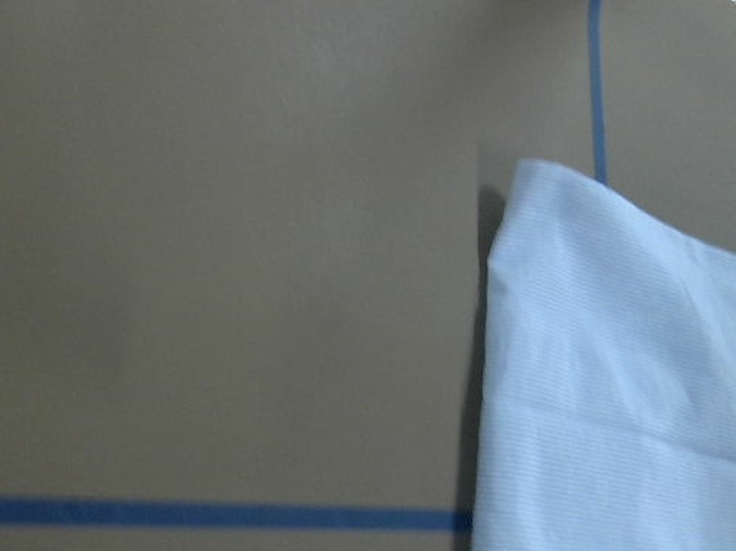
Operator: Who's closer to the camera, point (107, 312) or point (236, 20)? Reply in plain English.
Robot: Comparing point (107, 312) with point (236, 20), the nearer to the camera is point (107, 312).
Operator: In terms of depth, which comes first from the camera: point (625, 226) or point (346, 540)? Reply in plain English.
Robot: Between point (346, 540) and point (625, 226), the nearer to the camera turns out to be point (346, 540).
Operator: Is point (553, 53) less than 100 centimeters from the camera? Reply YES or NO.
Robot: YES
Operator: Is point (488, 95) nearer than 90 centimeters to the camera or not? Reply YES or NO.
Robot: YES
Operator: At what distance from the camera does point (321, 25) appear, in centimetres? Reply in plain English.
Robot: Point (321, 25) has a depth from the camera of 33.4 centimeters.
